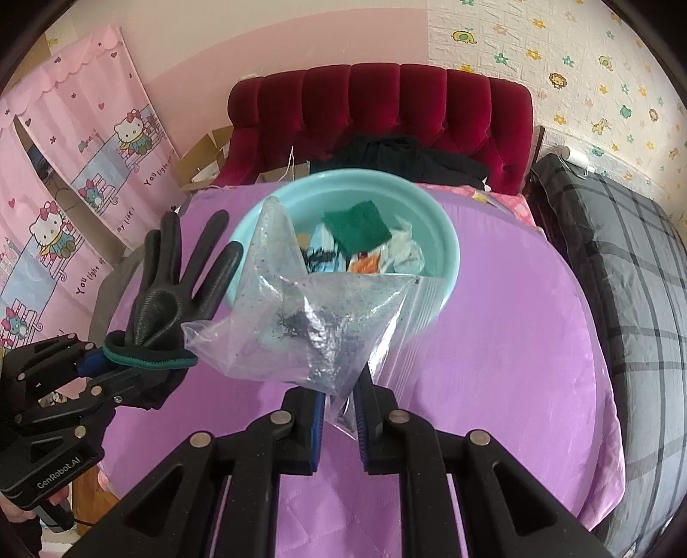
is the camera less than 20 inches away from the bowl at [446, 240]
Options: Yes | No
-> Yes
Out of the purple cloth at [493, 343] and the spot at pixel [328, 127], which one is the farther away?
Options: the purple cloth at [493, 343] | the spot at pixel [328, 127]
-> the spot at pixel [328, 127]
Could you work out the distance between the bowl at [446, 240] and the spot at pixel [328, 127]?
Options: 56.3 inches | 33.5 inches | 94.5 inches | 158.6 inches
-> 33.5 inches
camera to the red tufted chair at [386, 112] longer than camera to the green cloth at [356, 229]?
Options: No | Yes
-> Yes
